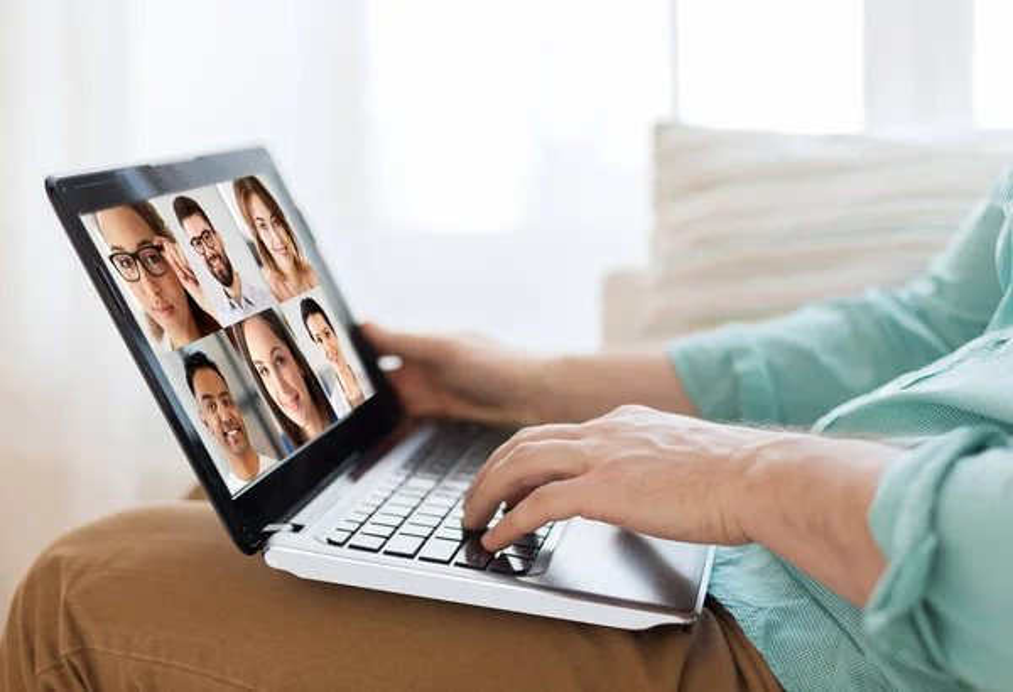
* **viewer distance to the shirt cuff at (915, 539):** 0.865 m
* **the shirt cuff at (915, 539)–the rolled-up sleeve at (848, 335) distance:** 0.481 m
